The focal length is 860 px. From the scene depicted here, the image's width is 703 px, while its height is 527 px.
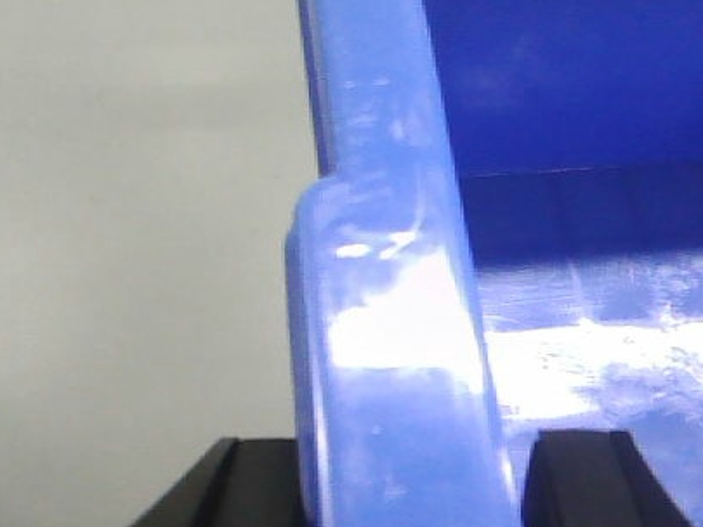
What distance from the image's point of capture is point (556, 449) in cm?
10.0

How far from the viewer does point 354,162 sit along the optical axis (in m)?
0.093

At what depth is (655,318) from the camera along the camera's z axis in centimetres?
28.8

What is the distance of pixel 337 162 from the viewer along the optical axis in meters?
0.095

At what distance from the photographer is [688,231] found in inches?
11.20

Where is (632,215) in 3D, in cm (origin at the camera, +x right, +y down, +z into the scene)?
(10.5, -1.8, 31.5)

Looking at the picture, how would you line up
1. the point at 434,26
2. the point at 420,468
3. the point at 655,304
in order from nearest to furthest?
1. the point at 420,468
2. the point at 434,26
3. the point at 655,304

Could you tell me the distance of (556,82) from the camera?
26.8 centimetres

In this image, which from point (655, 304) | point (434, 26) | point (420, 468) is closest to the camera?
point (420, 468)

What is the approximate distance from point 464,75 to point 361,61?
0.489 feet

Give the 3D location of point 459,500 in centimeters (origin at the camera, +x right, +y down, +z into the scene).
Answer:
(1.2, 2.5, 9.3)

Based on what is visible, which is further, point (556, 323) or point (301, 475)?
point (556, 323)

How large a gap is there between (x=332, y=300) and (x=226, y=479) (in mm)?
24

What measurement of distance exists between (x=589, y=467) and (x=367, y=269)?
0.036m

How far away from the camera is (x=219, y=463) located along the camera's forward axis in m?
0.103

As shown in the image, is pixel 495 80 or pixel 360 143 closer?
pixel 360 143

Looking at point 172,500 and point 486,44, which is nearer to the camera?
point 172,500

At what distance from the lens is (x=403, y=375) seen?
0.101 metres

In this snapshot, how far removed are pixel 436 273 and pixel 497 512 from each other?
1.26 inches

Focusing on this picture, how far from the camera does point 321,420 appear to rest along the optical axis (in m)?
0.097

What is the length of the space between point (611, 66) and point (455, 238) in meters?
0.167

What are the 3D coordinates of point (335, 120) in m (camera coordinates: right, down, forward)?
(-0.002, -0.016, 0.096)

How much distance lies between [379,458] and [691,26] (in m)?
0.192
